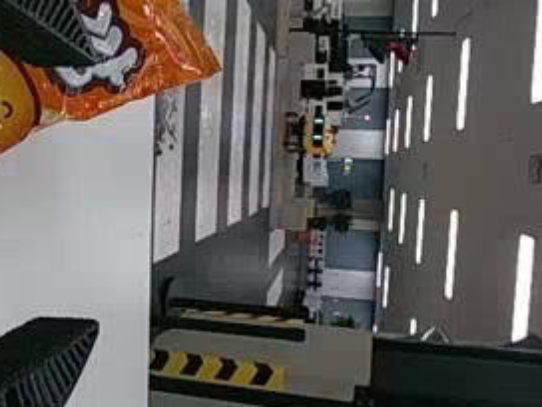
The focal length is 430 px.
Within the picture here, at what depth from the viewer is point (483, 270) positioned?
489.7 cm

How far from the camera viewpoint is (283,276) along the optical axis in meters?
8.721

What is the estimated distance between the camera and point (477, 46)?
18.202 ft

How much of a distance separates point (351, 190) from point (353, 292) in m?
2.617

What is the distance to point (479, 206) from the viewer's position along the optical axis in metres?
5.165

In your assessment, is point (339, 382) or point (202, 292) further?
point (202, 292)

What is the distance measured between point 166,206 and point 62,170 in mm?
2219

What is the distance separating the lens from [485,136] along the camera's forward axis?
5.079 m

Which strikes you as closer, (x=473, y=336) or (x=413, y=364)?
(x=413, y=364)

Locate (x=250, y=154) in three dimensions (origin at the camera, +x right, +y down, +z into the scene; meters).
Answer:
(-0.238, -0.549, 4.833)

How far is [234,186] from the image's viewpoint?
4229 millimetres

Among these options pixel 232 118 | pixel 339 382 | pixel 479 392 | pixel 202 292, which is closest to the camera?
pixel 479 392

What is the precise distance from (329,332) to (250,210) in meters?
2.381

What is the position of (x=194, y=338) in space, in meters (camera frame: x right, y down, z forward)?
(-0.456, 0.795, 2.570)

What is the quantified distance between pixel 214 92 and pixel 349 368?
2.218 m

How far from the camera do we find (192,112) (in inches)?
115.59

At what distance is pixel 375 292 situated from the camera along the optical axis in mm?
11162

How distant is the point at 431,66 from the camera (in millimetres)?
8134

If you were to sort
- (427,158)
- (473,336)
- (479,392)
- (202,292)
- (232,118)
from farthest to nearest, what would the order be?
(427,158)
(473,336)
(232,118)
(202,292)
(479,392)

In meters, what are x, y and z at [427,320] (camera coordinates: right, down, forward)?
(2.618, 1.955, 7.392)

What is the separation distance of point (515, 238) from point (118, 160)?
4349 millimetres

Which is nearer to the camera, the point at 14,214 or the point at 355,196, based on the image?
the point at 14,214

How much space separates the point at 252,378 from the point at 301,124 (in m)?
5.304
